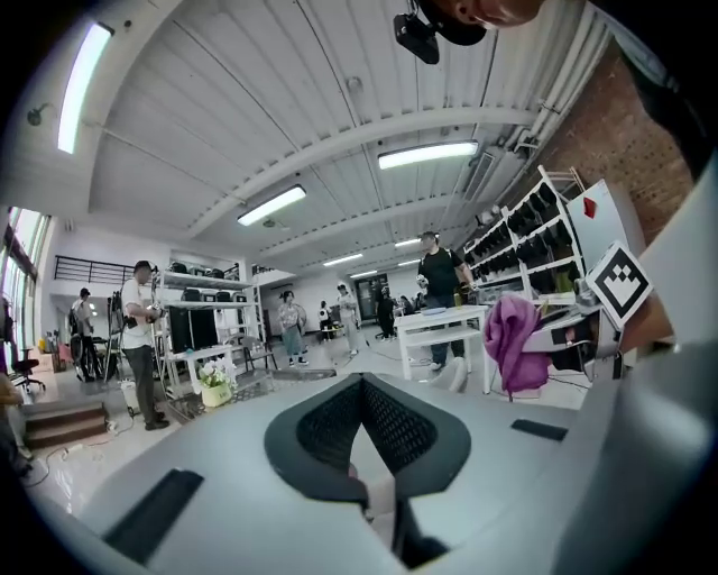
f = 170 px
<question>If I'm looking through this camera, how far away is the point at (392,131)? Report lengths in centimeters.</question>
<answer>142 centimeters</answer>
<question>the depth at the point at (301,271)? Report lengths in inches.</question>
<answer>201 inches</answer>
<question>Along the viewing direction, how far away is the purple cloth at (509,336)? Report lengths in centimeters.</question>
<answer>18 centimeters</answer>
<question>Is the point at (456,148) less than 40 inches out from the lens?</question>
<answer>no</answer>
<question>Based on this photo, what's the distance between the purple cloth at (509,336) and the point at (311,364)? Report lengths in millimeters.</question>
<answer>3651 millimeters</answer>
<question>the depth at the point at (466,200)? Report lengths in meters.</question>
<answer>2.79 meters</answer>
